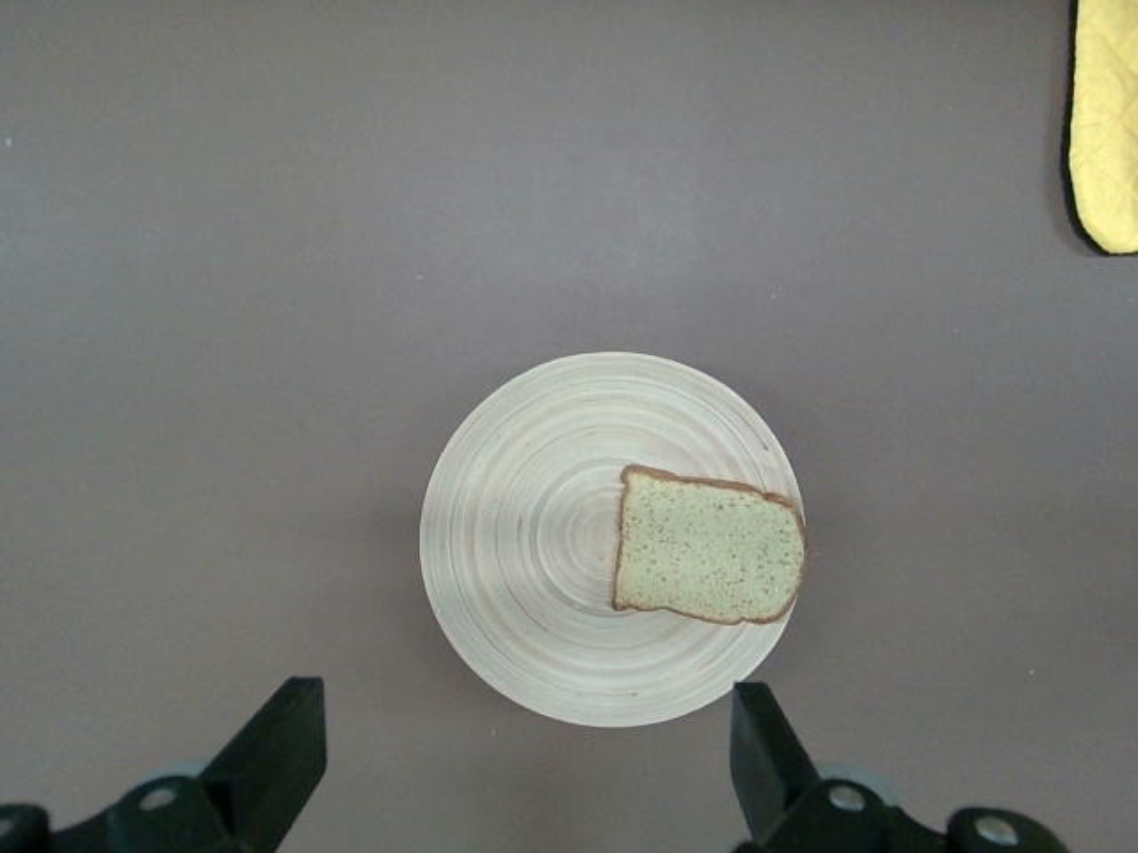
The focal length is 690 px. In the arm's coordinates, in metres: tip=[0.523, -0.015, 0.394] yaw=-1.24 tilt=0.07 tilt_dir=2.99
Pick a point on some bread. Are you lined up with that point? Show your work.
Bread: pixel (710, 546)
Where the gripper would land: (577, 441)
Gap right in the picture ≈ 0.101 m
Gap up in the picture ≈ -0.077 m
Picture right, in the arm's axes = (cos(yaw), sin(yaw)) = (cos(-1.24), sin(-1.24)) = (0.325, -0.946)
Picture up, in the arm's axes = (-sin(yaw), cos(yaw)) = (0.946, 0.325)
Move = gap right × picture right + gap up × picture up = 0.101 × (0.325, -0.946) + (-0.077) × (0.946, 0.325) = (-0.040, -0.121) m
Goal = tip + move = (0.523, -0.015) + (-0.040, -0.121) = (0.483, -0.136) m
Length of the move = √((-0.040)² + (-0.121)²) = 0.127 m
Lined up (within 0.02 m)? 0.127 ≥ 0.02, so no
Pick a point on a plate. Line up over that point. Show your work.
Plate: pixel (534, 569)
Where the gripper would land: (577, 441)
Gap right in the picture ≈ -0.037 m
Gap up in the picture ≈ -0.105 m
Picture right, in the arm's axes = (cos(yaw), sin(yaw)) = (cos(-1.24), sin(-1.24)) = (0.325, -0.946)
Picture up, in the arm's axes = (-sin(yaw), cos(yaw)) = (0.946, 0.325)
Move = gap right × picture right + gap up × picture up = -0.037 × (0.325, -0.946) + (-0.105) × (0.946, 0.325) = (-0.111, 0.001) m
Goal = tip + move = (0.523, -0.015) + (-0.111, 0.001) = (0.412, -0.014) m
Length of the move = √((-0.111)² + 0.001²) = 0.111 m
Lined up already (within 0.02 m)? 0.111 ≥ 0.02, so no
